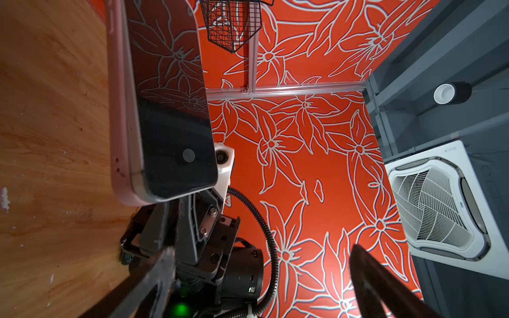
Q: After a quarter turn to the left, which edge would the soft pink phone case near 118,110 be closer to, the top or bottom?
A: bottom
Q: As a diptych made by cutting this image in two, which panel omits the part of the soft pink phone case near 118,110, left or right?
A: right
